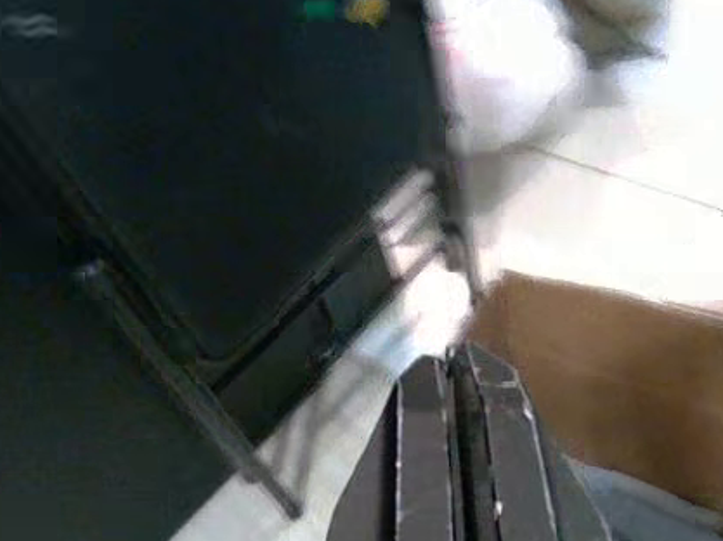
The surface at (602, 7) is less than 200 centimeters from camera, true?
Yes.

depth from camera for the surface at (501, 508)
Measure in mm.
71 millimeters.

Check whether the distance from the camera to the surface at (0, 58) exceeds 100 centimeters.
No.

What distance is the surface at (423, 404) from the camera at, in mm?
86 millimeters.

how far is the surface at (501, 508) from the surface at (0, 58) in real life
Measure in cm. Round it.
49 centimeters.

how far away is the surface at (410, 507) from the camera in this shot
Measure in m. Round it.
0.07 meters.

